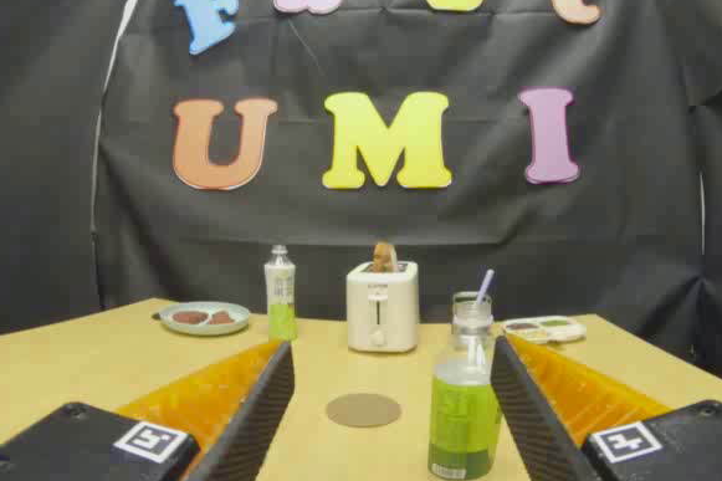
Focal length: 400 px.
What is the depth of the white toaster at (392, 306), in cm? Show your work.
Physical size ~ 12.5 cm
Endpoints: (347, 306), (419, 306)
Apparent size = 419 - 347 = 72 px
Depth = focal length * physical size / apparent size = 400 * 12.5 / 72 = 69.4 cm
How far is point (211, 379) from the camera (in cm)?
10.0
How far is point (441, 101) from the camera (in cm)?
105.6
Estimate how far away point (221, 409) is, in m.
0.087
